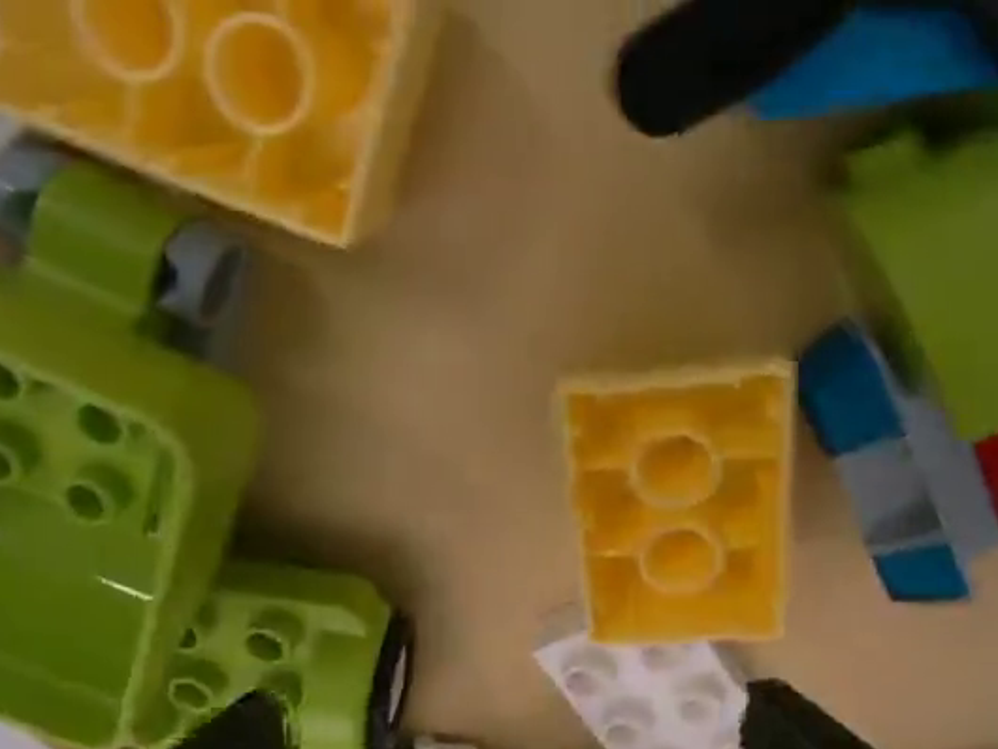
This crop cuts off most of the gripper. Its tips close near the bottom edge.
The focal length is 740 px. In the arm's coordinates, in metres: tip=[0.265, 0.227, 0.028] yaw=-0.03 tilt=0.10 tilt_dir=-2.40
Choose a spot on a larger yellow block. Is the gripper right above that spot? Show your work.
Larger yellow block: pixel (356, 159)
Spot straight below the gripper: (536, 492)
Gap right in the image ~ -0.023 m
Gap up in the image ~ 0.063 m
Image right, in the arm's axes = (cos(yaw), sin(yaw)) = (cos(-0.03), sin(-0.03)) = (1.000, -0.030)
Image up, in the arm's axes = (-sin(yaw), cos(yaw)) = (0.030, 1.000)
Move = gap right * image right + gap up * image up = -0.023 * (1.000, -0.030) + 0.063 * (0.030, 1.000) = (-0.021, 0.064) m
New position = tip + move = (0.265, 0.227) + (-0.021, 0.064) = (0.244, 0.291) m
Distance to move = sqrt((-0.021)**2 + 0.064**2) = 0.067 m
Lined up (within 0.02 m)? 0.067 >= 0.02, so no
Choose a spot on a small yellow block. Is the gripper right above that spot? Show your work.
Small yellow block: pixel (676, 505)
Spot straight below the gripper: (536, 492)
Gap right in the image ~ 0.024 m
Gap up in the image ~ 0.012 m
Image right, in the arm's axes = (cos(yaw), sin(yaw)) = (cos(-0.03), sin(-0.03)) = (1.000, -0.030)
Image up, in the arm's axes = (-sin(yaw), cos(yaw)) = (0.030, 1.000)
Move = gap right * image right + gap up * image up = 0.024 * (1.000, -0.030) + 0.012 * (0.030, 1.000) = (0.024, 0.011) m
New position = tip + move = (0.265, 0.227) + (0.024, 0.011) = (0.289, 0.238) m
Distance to move = sqrt(0.024**2 + 0.011**2) = 0.026 m
Lined up (within 0.02 m)? 0.026 >= 0.02, so no
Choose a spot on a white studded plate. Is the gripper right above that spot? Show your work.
White studded plate: pixel (658, 736)
Spot straight below the gripper: (536, 492)
Gap right in the image ~ 0.028 m
Gap up in the image ~ -0.053 m
Image right, in the arm's axes = (cos(yaw), sin(yaw)) = (cos(-0.03), sin(-0.03)) = (1.000, -0.030)
Image up, in the arm's axes = (-sin(yaw), cos(yaw)) = (0.030, 1.000)
Move = gap right * image right + gap up * image up = 0.028 * (1.000, -0.030) + (-0.053) * (0.030, 1.000) = (0.026, -0.054) m
New position = tip + move = (0.265, 0.227) + (0.026, -0.054) = (0.291, 0.173) m
Distance to move = sqrt(0.026**2 + (-0.054)**2) = 0.060 m
Lined up (within 0.02 m)? 0.060 >= 0.02, so no
